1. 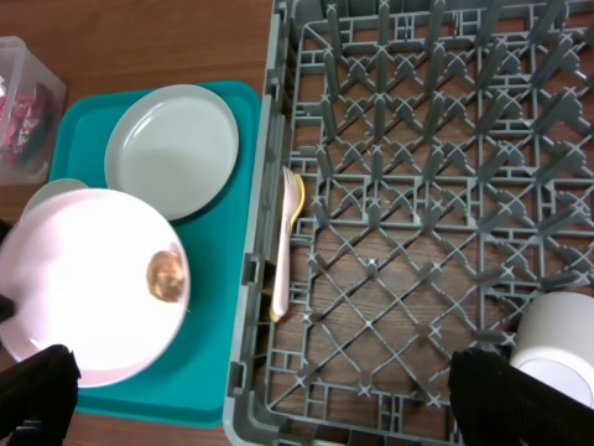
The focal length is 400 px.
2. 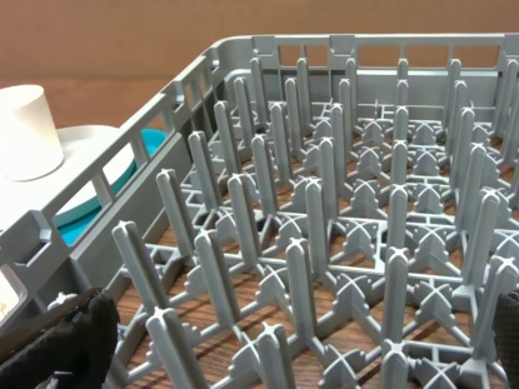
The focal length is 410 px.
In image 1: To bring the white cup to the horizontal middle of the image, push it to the left.
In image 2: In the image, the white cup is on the left.
